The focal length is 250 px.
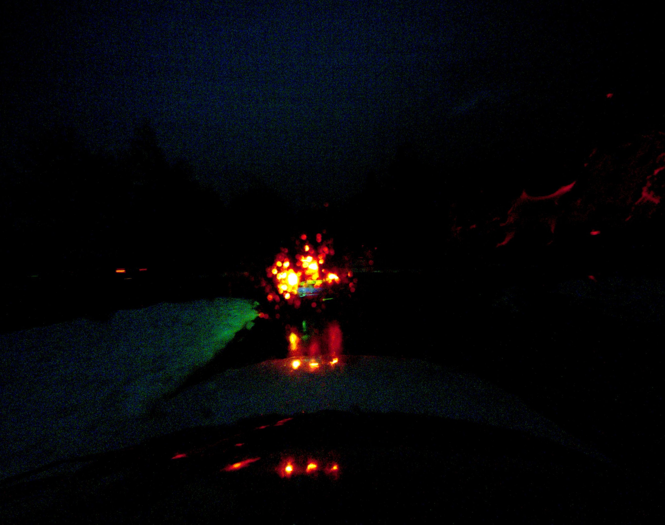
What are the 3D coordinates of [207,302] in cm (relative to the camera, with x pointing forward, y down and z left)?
(847, 140, 440)

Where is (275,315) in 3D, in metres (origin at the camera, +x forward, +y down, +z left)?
(7.11, 1.54, 1.77)

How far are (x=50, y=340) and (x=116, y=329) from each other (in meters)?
0.89

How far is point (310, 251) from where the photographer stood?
8.05 meters

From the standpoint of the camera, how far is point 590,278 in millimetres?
13872

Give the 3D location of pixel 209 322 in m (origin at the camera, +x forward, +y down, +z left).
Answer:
(5.59, 1.36, 2.87)

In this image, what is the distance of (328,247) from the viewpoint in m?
7.80

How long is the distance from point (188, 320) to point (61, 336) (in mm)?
1971

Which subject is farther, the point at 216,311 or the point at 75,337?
the point at 216,311

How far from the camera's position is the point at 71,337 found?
4419 mm

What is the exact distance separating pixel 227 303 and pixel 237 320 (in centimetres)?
247

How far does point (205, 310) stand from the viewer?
679 cm

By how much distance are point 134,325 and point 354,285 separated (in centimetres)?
997

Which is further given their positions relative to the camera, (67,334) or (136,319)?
(136,319)

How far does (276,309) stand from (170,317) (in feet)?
9.00

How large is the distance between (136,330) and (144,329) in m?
0.15

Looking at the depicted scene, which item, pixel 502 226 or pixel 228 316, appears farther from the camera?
pixel 502 226

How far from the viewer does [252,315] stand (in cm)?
651

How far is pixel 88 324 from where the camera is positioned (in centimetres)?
526

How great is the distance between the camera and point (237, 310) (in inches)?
270

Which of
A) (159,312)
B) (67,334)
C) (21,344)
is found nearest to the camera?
(21,344)

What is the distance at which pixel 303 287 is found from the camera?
7856 mm

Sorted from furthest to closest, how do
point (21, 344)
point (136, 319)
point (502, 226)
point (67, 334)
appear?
1. point (502, 226)
2. point (136, 319)
3. point (67, 334)
4. point (21, 344)
